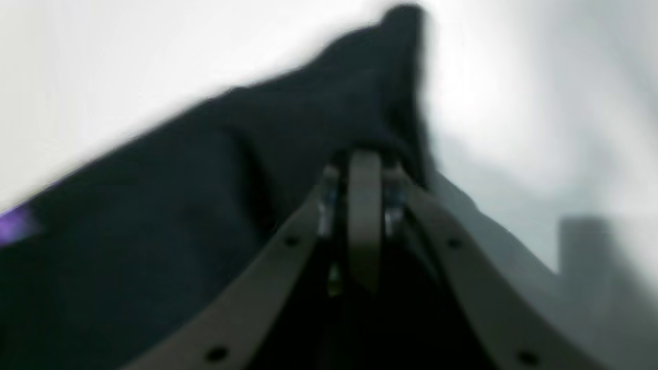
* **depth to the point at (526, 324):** 5.9 cm
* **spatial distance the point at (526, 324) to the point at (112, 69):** 19.3 cm
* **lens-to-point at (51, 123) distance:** 20.2 cm
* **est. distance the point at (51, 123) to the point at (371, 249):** 18.2 cm
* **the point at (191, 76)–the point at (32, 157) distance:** 9.9 cm
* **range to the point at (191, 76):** 17.2 cm
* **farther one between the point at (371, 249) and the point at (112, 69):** the point at (112, 69)
